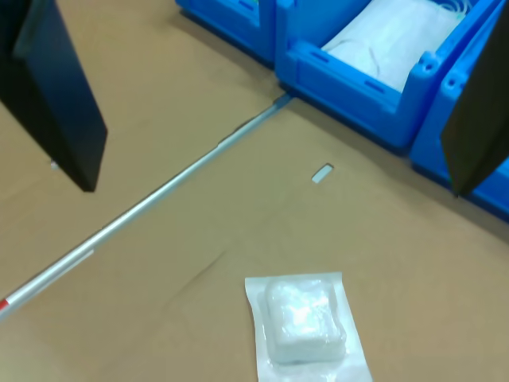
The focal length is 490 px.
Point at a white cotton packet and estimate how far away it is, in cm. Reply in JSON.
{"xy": [308, 341], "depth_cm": 31.3}
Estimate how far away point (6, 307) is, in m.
0.336
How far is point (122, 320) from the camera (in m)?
0.337
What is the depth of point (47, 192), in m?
0.399
